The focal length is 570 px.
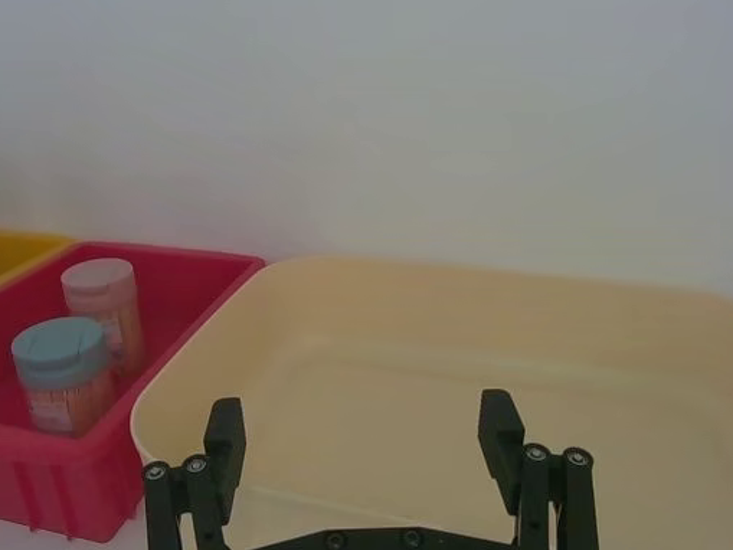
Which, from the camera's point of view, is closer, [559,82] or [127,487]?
[127,487]

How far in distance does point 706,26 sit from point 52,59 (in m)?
0.467

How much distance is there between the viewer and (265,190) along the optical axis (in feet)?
1.495

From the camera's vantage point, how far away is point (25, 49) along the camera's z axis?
0.445 metres

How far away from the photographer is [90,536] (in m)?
0.286

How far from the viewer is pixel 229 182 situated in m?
0.458

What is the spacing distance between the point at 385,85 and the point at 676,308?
0.258 m

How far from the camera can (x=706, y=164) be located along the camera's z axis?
376 millimetres

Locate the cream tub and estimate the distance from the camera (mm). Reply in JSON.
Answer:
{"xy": [362, 428], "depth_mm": 382}

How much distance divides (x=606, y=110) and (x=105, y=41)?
0.371m

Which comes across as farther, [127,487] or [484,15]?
[484,15]

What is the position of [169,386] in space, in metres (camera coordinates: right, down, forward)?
(-0.107, 0.061, 0.301)

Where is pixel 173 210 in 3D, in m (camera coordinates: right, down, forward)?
(-0.165, -0.055, 0.477)

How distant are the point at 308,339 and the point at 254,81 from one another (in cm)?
20.5

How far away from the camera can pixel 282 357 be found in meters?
0.442

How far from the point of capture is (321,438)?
373 millimetres

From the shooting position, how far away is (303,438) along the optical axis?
1.222 feet

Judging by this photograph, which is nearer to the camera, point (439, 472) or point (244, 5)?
point (439, 472)
